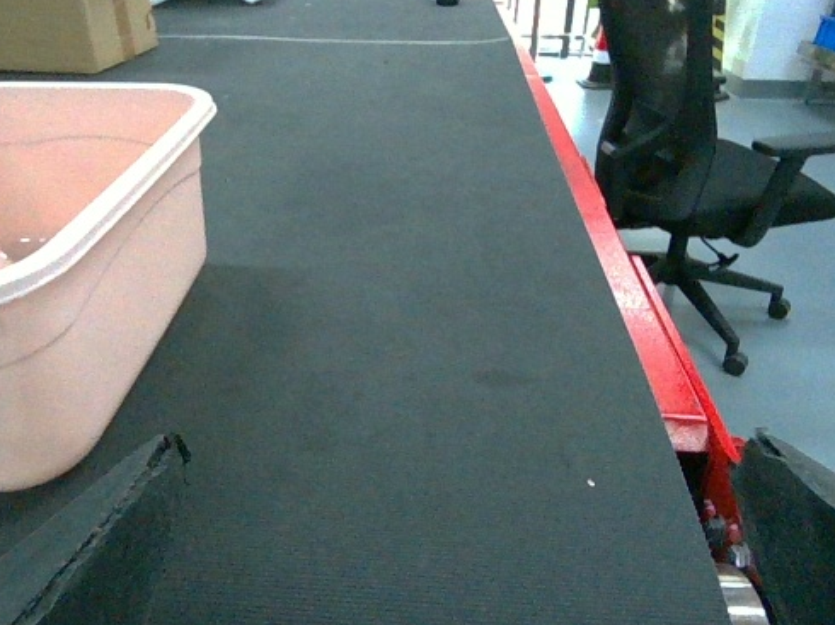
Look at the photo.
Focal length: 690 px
The box at column 7, row 288 lies roughly 24 cm from the fingertips.
